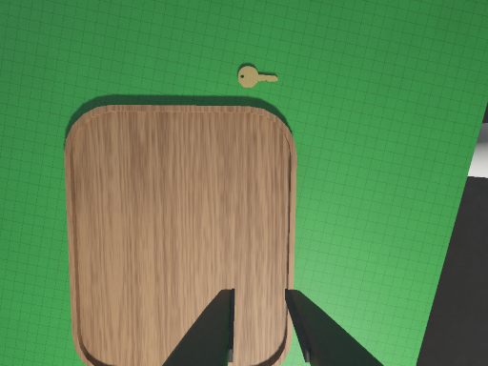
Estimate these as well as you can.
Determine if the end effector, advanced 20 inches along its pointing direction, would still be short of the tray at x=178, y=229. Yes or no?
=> No.
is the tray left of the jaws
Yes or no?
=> Yes.
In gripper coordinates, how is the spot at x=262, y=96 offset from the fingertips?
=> Right: 0.7 inches / up: 5.0 inches / forward: 8.3 inches.
